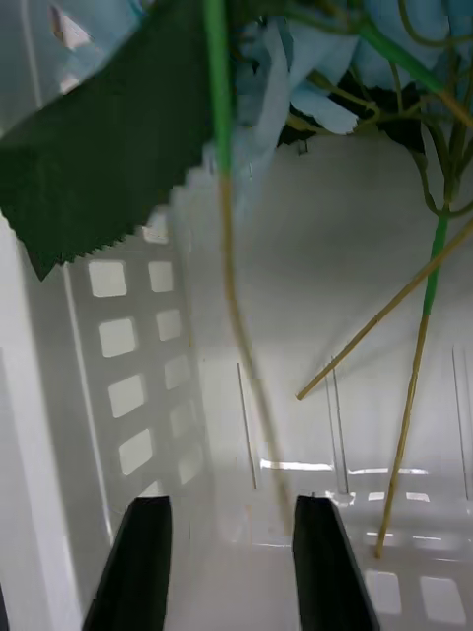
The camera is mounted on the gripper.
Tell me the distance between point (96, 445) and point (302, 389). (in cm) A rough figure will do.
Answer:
It comes to 11 cm.
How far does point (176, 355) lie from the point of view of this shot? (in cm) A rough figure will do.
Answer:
About 20 cm.
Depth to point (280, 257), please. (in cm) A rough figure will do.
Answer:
20 cm.
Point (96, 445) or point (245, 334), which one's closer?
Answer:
Point (96, 445) sits closer.
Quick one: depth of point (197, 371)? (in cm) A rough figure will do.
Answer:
Depth: 22 cm.
